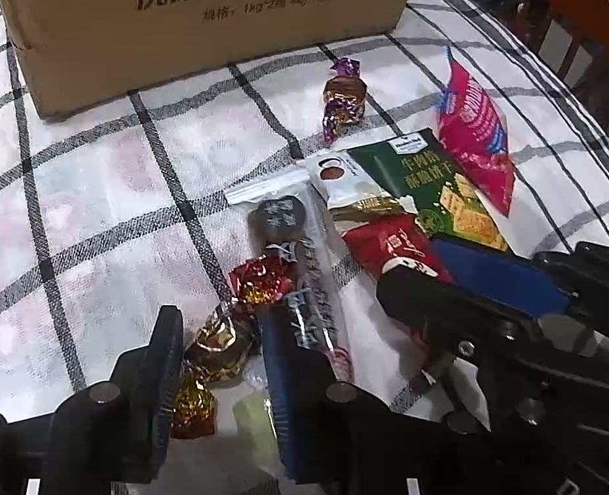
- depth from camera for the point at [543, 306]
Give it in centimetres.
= 11.8
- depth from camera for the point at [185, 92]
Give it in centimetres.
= 18.0
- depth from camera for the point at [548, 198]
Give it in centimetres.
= 21.4
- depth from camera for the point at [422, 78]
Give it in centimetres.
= 23.2
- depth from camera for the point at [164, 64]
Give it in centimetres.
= 16.6
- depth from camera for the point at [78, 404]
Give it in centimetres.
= 6.8
